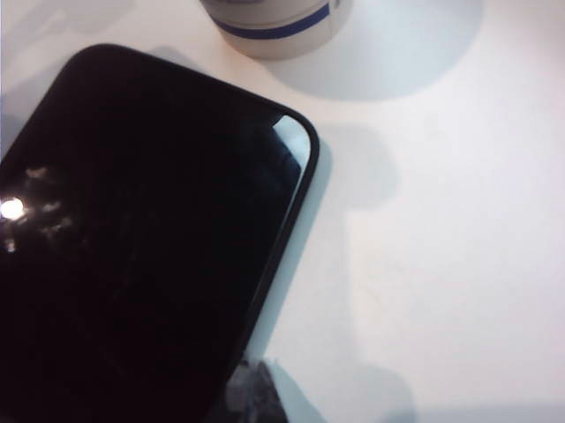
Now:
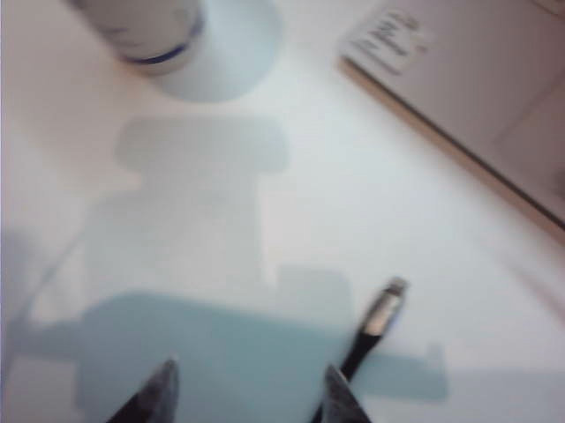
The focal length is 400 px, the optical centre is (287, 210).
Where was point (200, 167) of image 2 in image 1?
[338, 208]
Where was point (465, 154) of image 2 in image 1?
out of view
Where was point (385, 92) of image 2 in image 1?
out of view
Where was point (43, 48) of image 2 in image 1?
[121, 21]
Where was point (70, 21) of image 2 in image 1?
out of view
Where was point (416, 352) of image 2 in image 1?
out of view
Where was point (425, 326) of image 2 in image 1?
out of view
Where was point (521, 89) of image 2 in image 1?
out of view
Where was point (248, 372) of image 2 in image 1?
out of view
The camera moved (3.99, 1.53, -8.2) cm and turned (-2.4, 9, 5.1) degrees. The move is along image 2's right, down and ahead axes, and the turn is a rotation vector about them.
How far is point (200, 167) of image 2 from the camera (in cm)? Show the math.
Match in image 1: (338, 208)
Lens distortion: small
Without the rotation = (338, 208) rotated by (2.4, -9, -5.1) degrees = (274, 190)
Shift in x = 274 - 200 = 74 px
Pixels from centre = 274 - 287 = -13 px
Depth = (focal length × move right - pixels from centre × move ahead) / shift = (400 × 3.99 - (-13) × (-8.2)) / 74 = (1596 - 106.6) / 74 = 1489.4 / 74 = 20.1 cm
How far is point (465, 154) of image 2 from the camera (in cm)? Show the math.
Match in image 1: out of view, so can't triangulate
Depth ≈ 19.0 cm
